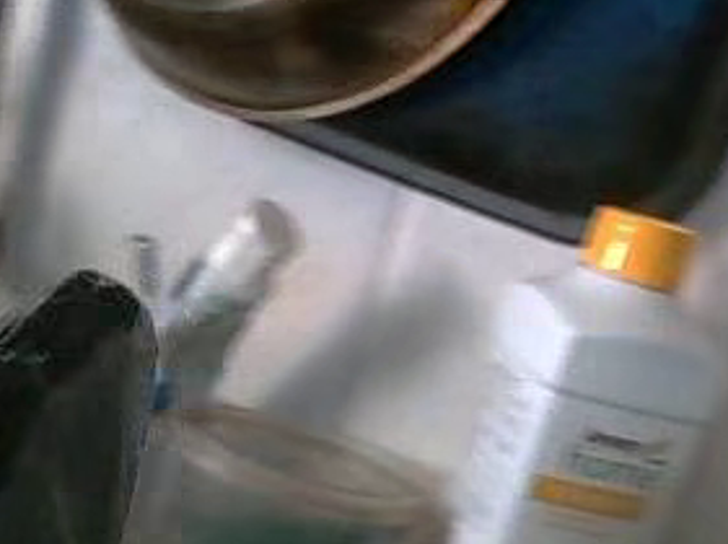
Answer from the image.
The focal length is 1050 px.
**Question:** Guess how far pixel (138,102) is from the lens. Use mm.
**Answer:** about 519 millimeters

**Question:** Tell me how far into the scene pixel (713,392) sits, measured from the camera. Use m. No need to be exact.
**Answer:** about 0.37 meters

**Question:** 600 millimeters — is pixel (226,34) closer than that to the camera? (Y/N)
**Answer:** Y

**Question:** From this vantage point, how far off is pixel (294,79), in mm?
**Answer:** about 434 millimeters

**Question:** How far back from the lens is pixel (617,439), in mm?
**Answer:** about 372 millimeters

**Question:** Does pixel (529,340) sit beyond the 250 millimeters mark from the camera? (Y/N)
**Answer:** Y

